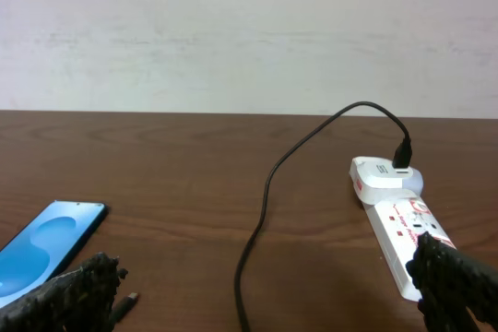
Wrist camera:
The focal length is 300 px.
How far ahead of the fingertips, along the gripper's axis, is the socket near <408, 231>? about 17.3 cm
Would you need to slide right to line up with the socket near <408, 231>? yes
